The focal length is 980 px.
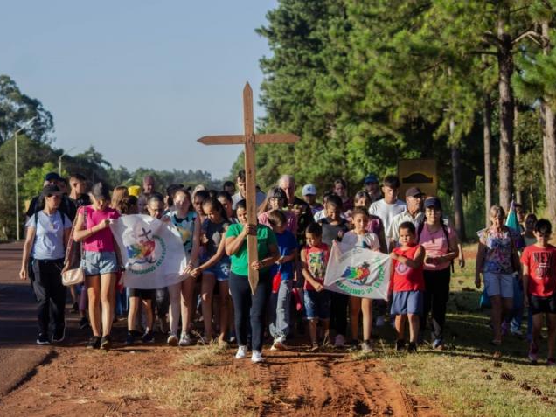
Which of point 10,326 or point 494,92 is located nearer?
point 10,326

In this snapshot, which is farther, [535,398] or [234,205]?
[234,205]

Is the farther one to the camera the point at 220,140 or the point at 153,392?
the point at 220,140

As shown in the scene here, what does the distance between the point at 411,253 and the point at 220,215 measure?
2316 mm

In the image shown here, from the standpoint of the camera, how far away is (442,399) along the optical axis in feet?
29.0

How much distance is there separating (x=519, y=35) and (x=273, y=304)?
16.0 m

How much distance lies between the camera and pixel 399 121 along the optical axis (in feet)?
90.5

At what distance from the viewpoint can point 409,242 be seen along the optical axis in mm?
11689

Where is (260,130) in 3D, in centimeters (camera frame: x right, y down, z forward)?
(-146, -633, 7986)

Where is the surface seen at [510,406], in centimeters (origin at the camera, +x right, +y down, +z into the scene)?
(207, 176, 879)

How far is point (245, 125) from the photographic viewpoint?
10714mm

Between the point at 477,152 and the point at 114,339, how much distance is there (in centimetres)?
3851

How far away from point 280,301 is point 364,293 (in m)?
1.10

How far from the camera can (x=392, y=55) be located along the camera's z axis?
25.0m

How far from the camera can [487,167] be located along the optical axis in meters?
35.6

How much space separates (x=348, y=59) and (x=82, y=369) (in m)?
27.8

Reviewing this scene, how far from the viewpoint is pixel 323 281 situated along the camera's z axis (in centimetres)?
1151

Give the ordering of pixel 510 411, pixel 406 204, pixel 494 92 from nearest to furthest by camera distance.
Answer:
pixel 510 411
pixel 406 204
pixel 494 92

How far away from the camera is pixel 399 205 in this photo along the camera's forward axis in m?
13.3

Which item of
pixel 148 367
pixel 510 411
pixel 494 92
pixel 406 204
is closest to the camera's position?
pixel 510 411

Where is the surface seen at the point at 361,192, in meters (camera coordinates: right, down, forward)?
(1.12, -0.21, 13.22)

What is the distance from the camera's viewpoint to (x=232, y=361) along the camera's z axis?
414 inches

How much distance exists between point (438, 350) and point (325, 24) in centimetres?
4961
